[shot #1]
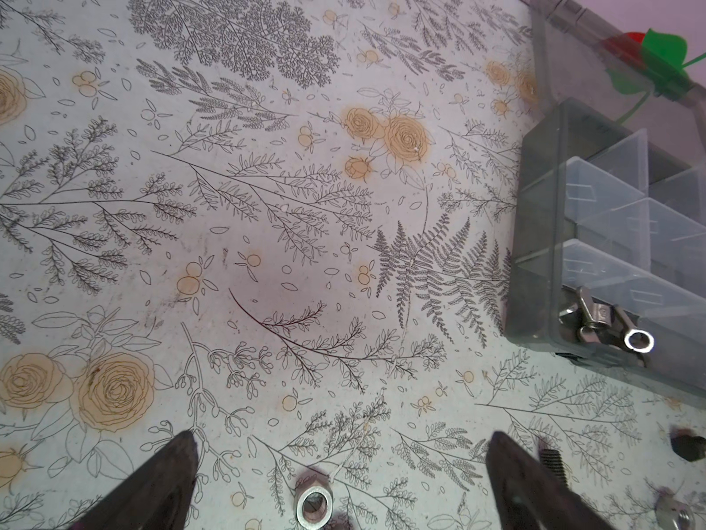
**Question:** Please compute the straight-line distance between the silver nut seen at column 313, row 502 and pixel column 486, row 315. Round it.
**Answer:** 18 cm

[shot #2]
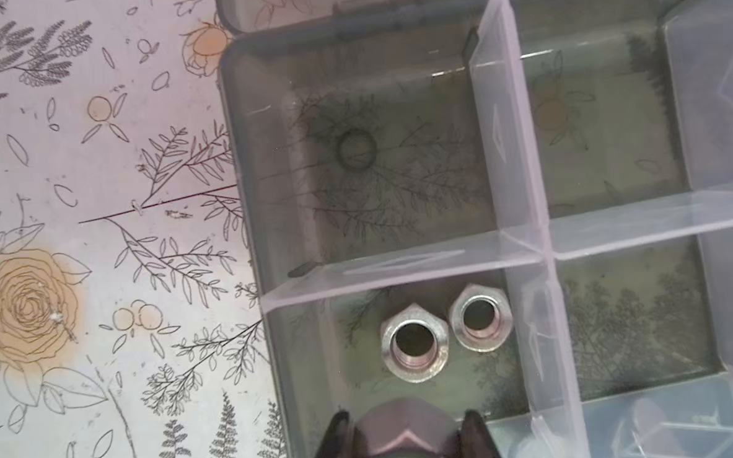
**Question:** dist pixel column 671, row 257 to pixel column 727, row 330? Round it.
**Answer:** 3 cm

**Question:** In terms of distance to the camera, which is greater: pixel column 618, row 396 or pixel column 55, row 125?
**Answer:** pixel column 55, row 125

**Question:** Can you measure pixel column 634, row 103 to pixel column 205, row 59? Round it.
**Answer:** 16 cm

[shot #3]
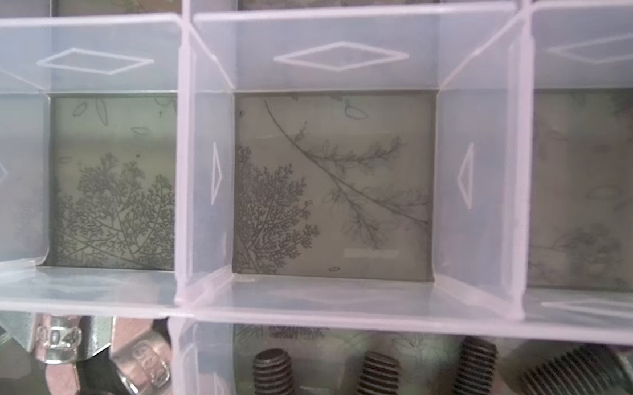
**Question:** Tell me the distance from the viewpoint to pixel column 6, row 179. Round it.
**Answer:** 12 cm

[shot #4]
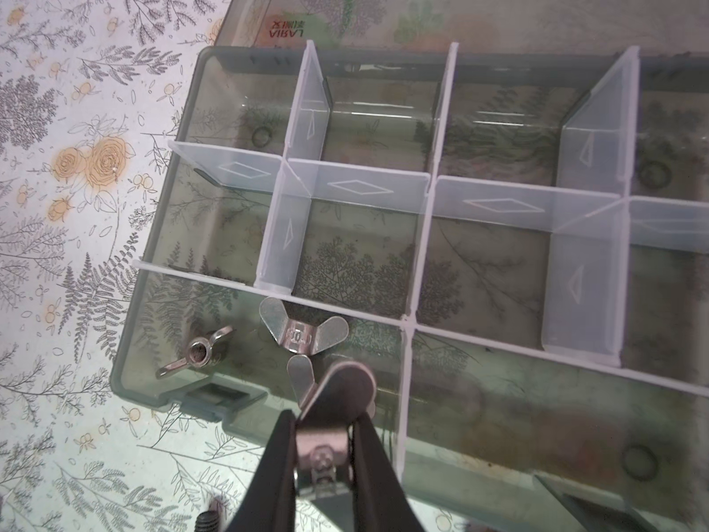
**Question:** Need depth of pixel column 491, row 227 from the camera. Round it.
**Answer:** 19 cm

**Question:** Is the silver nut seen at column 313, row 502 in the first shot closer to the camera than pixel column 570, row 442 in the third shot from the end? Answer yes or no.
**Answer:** no

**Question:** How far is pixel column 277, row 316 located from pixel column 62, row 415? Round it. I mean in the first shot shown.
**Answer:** 12 cm

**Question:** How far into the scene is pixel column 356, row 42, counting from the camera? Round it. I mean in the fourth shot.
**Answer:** 22 cm

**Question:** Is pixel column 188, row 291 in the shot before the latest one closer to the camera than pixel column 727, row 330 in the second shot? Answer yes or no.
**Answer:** yes

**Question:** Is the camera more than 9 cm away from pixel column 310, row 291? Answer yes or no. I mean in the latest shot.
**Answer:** yes

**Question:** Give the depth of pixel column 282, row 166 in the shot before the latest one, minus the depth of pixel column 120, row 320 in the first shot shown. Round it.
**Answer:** -3 cm

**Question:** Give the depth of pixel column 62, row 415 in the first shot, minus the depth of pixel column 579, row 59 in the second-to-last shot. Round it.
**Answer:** 3 cm

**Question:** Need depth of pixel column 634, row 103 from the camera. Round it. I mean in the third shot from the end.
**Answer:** 14 cm

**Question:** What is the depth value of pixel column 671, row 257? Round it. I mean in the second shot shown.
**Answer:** 15 cm

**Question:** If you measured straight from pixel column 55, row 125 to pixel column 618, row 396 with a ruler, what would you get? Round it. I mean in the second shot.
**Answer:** 23 cm

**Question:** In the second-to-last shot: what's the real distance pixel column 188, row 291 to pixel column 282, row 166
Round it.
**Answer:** 7 cm

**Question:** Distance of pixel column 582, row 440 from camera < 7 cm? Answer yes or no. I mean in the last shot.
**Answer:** no

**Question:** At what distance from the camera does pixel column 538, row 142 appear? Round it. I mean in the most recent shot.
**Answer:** 19 cm

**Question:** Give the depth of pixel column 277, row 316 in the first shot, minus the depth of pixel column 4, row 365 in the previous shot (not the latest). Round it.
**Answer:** 6 cm

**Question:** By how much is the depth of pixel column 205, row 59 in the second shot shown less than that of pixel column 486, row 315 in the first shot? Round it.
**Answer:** 8 cm

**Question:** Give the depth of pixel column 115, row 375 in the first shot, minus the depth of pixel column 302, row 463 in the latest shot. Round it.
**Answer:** 9 cm

